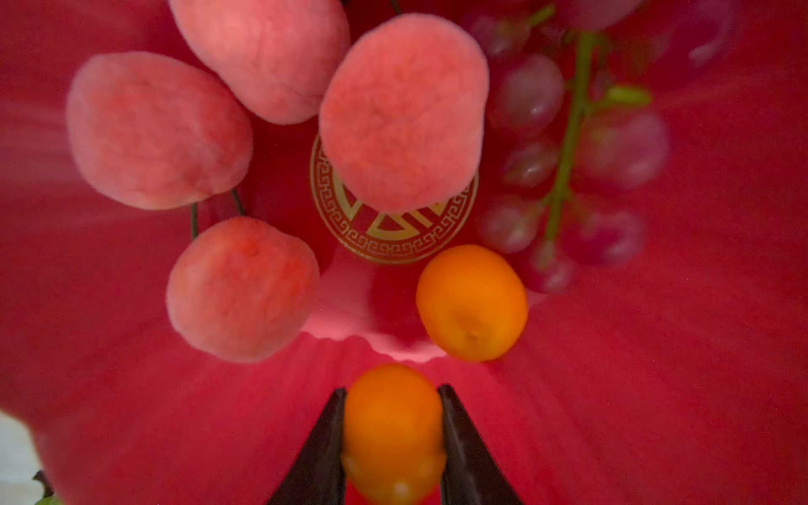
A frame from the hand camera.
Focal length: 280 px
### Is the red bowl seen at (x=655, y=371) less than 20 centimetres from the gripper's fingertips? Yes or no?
Yes.

